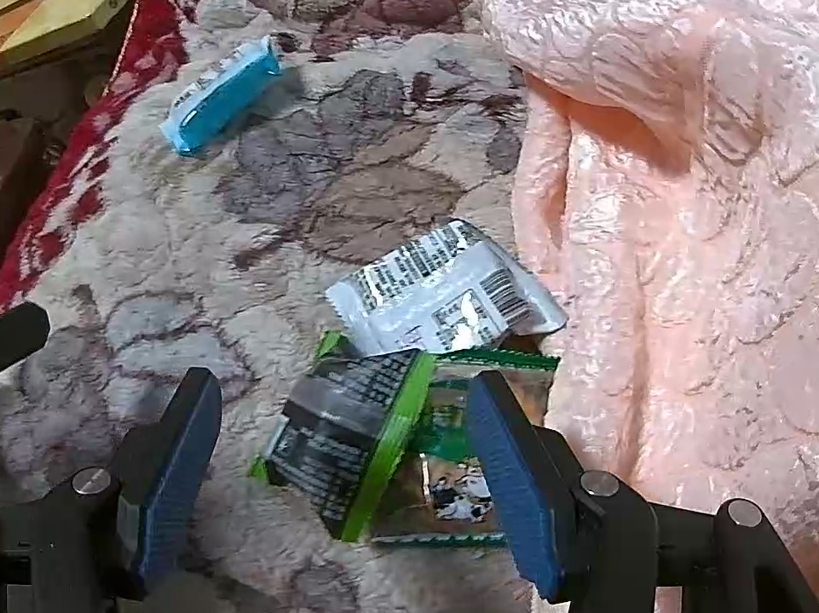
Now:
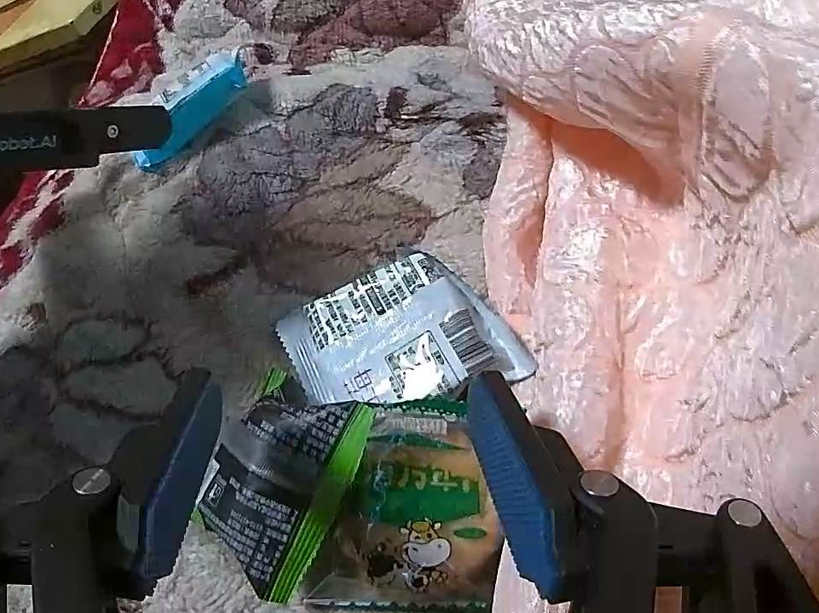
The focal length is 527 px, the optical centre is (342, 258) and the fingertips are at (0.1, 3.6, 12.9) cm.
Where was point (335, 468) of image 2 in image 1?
[399, 411]
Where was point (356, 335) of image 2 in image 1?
[405, 296]
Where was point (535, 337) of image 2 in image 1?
[565, 291]
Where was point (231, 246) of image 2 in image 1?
[275, 222]
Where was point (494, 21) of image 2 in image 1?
[514, 11]
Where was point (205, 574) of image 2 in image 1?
[274, 525]
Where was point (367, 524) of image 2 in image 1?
[428, 462]
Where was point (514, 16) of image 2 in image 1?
[532, 6]
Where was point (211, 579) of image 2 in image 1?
[280, 529]
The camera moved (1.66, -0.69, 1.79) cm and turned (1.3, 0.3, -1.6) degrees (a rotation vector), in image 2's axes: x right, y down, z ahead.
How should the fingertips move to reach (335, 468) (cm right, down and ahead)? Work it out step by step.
Match in image 1: (399, 411)
Lens distortion: small
Corrected for the turn = (399, 411) rotated by (-1.3, -0.3, 1.6) degrees = (392, 425)
Shift in x = 392 − 335 = 57 px
Pixels from centre = 392 − 342 = 50 px
Depth = (focal length × move right − pixels from centre × move ahead) / shift = (527 × 1.66 − 50 × 1.79) / 57 = (874.82 − 89.5) / 57 = 785.32 / 57 = 13.8 cm
Right of the camera ≈ -0.2 cm
Down from the camera ≈ 5.8 cm
From the fingertips = (right, down, depth) − fingertips = (-0.2, 5.8, 13.8) − (0.1, 3.6, 12.9) = (-0.3, 2.2, 0.9) cm
Between the fingers? no
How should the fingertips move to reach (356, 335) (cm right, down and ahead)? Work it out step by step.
Match in image 1: (405, 296)
Lens distortion: small
Corrected for the turn = (405, 296) rotated by (-1.3, -0.3, 1.6) degrees = (401, 310)
Shift in x = 401 − 356 = 45 px
Pixels from centre = 401 − 342 = 59 px
Depth = (focal length × move right − pixels from centre × move ahead) / shift = (527 × 1.66 − 59 × 1.79) / 45 = (874.82 − 105.61) / 45 = 769.21 / 45 = 17.1 cm
Right of the camera = (x − centre x) × depth / focal length = (356 − 342) × 17.1 / 527 = 0.5 cm
Down from the camera = (y − centre y) × depth / focal length = (335 − 258) × 17.1 / 527 = 2.5 cm
From the fingertips = (right, down, depth) − fingertips = (0.5, 2.5, 17.1) − (0.1, 3.6, 12.9) = (0.4, -1.1, 4.2) cm
Between the fingers? no
